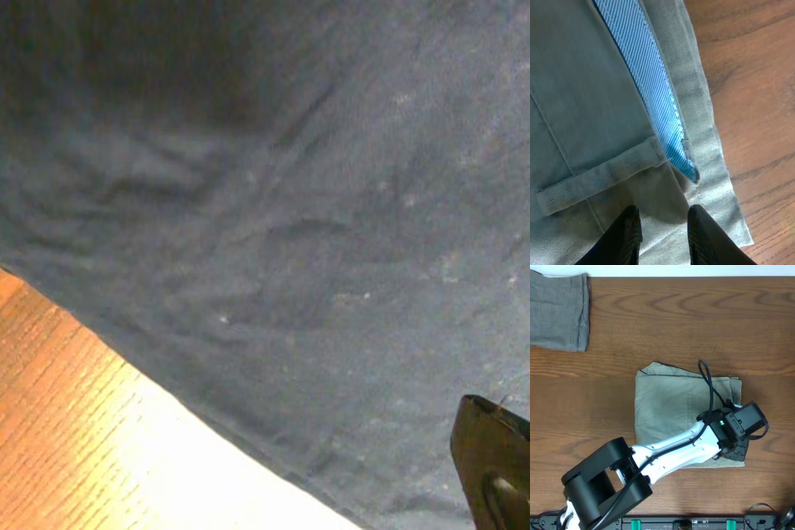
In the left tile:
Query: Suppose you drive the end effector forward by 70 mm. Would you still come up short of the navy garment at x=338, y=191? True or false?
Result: true
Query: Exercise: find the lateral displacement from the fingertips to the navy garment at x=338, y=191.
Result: That's 0.046 m to the right.
